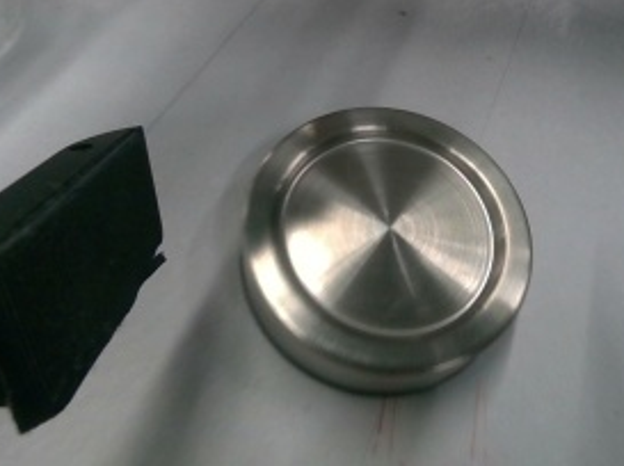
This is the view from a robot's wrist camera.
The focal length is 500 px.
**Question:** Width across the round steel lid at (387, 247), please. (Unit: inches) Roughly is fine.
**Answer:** 3 inches

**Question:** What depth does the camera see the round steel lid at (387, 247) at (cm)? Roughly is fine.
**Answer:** 12 centimeters

